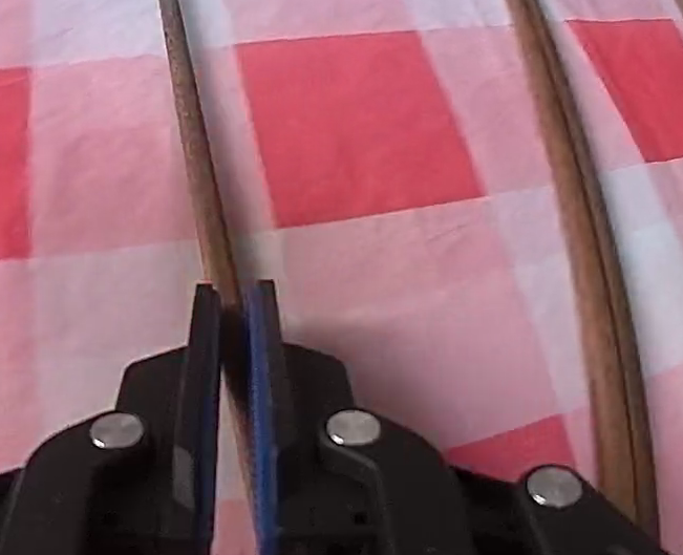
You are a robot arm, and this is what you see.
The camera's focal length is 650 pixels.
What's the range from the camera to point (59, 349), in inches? 5.1 in
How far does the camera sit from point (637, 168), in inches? 7.1 in
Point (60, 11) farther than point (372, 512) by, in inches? 3.3 in
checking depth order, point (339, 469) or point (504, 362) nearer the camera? point (339, 469)
